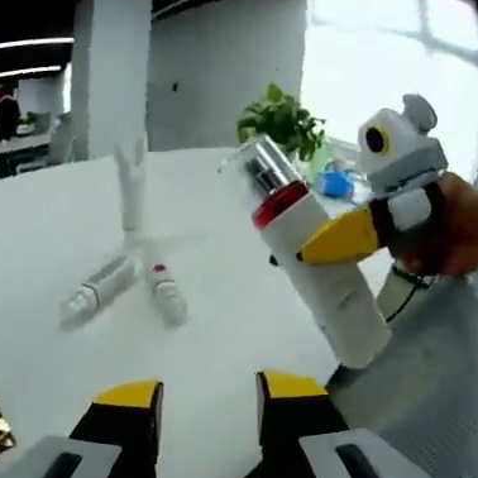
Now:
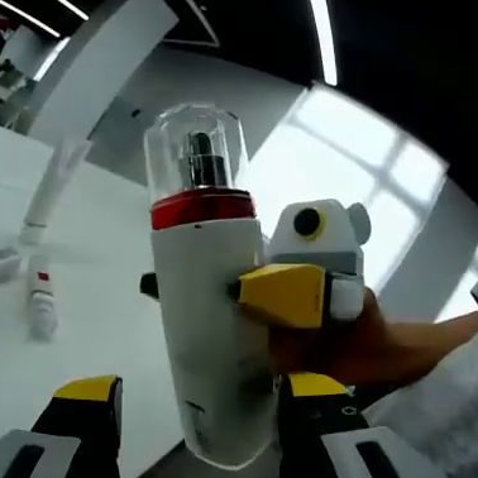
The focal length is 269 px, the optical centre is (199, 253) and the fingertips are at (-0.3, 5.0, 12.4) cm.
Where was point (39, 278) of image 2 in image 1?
[156, 271]
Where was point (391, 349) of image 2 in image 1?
out of view
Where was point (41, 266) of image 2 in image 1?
[154, 260]
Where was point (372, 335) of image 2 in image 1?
[473, 216]
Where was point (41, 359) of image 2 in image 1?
[181, 341]
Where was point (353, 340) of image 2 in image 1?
[455, 227]
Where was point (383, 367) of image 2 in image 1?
out of view
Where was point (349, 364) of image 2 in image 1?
[464, 249]
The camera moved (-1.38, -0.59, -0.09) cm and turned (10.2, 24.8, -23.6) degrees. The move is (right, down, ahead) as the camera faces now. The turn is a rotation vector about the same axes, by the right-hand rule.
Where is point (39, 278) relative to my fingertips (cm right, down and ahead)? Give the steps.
Same point in image 1: (156, 271)
Lens distortion: too large to triangulate
Depth by eye ≈ 27.8 cm
Right of the camera ≈ -19.0 cm
Down from the camera ≈ 3.0 cm
From the fingertips = (right, down, depth) - fingertips = (-19.0, 3.0, 27.8) - (-0.3, 5.0, 12.4) = (-18.7, -2.0, 15.4) cm
Between the fingers? no
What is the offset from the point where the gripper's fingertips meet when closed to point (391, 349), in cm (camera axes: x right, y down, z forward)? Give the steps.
Same point in image 1: out of view, so can't triangulate
Depth by eye ≈ 17.6 cm
Right of the camera ≈ 16.4 cm
Down from the camera ≈ 8.2 cm
From the fingertips = (right, down, depth) - fingertips = (16.4, 8.2, 17.6) - (-0.3, 5.0, 12.4) = (16.7, 3.2, 5.2) cm
Between the fingers? no
